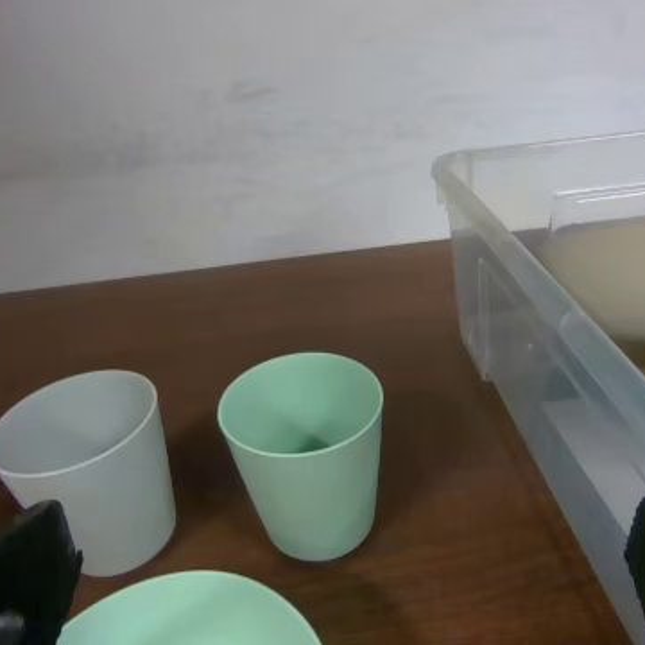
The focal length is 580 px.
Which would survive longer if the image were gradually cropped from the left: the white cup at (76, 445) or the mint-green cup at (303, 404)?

the mint-green cup

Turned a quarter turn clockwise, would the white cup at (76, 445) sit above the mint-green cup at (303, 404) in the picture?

yes

